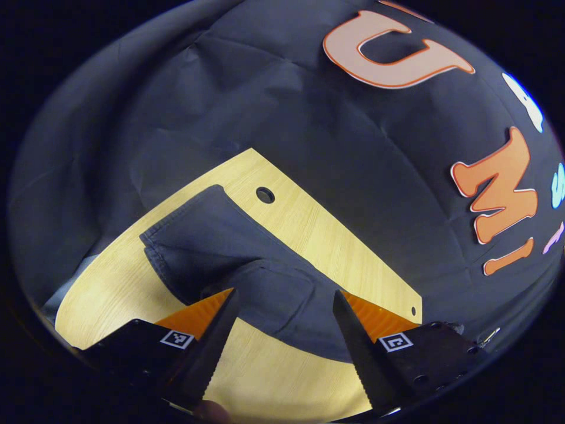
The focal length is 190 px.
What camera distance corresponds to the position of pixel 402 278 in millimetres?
727

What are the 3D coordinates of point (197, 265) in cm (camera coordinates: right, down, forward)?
(-14.8, 10.5, 29.1)

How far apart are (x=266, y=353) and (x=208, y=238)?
272 mm

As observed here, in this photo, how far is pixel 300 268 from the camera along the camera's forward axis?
42.8cm

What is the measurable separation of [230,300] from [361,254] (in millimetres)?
631

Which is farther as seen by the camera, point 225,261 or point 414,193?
point 414,193

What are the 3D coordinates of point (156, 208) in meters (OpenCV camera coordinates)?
(-0.246, -0.010, 0.308)

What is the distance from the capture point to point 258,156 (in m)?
0.634

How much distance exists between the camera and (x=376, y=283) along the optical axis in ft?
1.940

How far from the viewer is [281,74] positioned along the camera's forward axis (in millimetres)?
400

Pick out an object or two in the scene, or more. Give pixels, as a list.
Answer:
- wooden table [106, 294]

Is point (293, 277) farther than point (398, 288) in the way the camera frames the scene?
No

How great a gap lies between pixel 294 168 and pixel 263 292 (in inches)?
17.86

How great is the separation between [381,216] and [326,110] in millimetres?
417

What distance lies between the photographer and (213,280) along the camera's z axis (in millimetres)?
289

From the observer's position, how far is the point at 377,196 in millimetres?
533

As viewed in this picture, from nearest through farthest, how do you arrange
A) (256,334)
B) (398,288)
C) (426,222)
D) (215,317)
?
(215,317)
(256,334)
(426,222)
(398,288)

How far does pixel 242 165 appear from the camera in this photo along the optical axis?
0.554 meters
